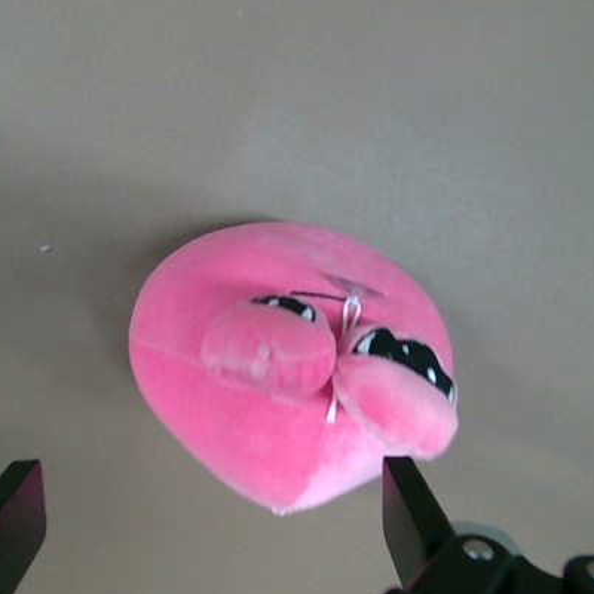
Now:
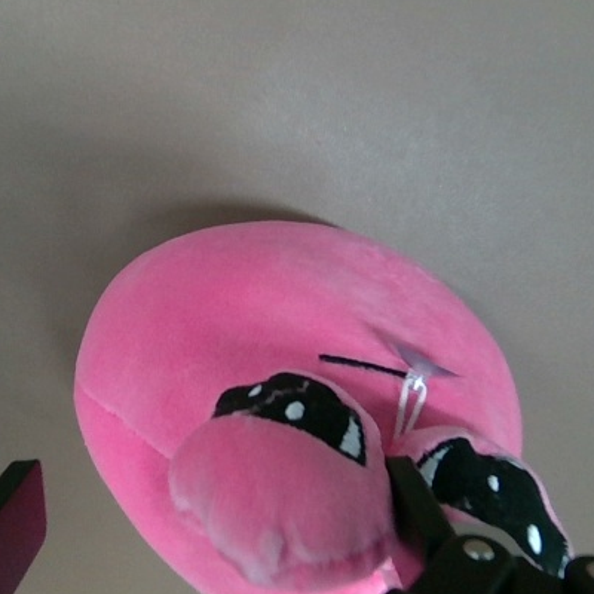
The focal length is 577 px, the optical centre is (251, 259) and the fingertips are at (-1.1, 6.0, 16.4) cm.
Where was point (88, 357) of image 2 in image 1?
[138, 318]
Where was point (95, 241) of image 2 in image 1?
[132, 256]
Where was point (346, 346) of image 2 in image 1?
[307, 285]
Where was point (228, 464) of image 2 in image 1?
[236, 322]
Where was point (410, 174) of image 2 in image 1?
[359, 186]
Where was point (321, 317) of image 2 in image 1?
[290, 269]
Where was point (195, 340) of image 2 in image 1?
[209, 291]
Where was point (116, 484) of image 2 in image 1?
[162, 400]
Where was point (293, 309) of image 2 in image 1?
[271, 267]
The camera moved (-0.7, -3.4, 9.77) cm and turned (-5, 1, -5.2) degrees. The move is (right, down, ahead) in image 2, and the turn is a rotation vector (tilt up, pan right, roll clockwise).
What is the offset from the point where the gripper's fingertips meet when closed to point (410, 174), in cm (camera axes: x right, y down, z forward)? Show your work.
Same point in image 1: (359, 186)
Lens distortion: small
With the camera's turn undone = (359, 186) rotated by (5, -1, 5.2) degrees = (359, 144)
Shift in x = 359 − 410 = -51 px
Pixels from centre = 359 − 251 = 108 px
Depth = (focal length × move right − pixels from centre × move ahead) ÷ shift = (577 × (-0.7) − 108 × 9.77) ÷ (-51) = (-403.9 − 1055.16) ÷ (-51) = -1459.06 ÷ (-51) = 28.6 cm
Right of the camera = (x − centre x) × depth ÷ focal length = (410 − 251) × 28.6 ÷ 577 = 7.9 cm
Down from the camera = (y − centre y) × depth ÷ focal length = (174 − 259) × 28.6 ÷ 577 = -4.2 cm
Offset = (right, down, depth) − fingertips = (7.9, -4.2, 28.6) − (-1.1, 6.0, 16.4) = (9.0, -10.2, 12.2) cm
Between the fingers? no
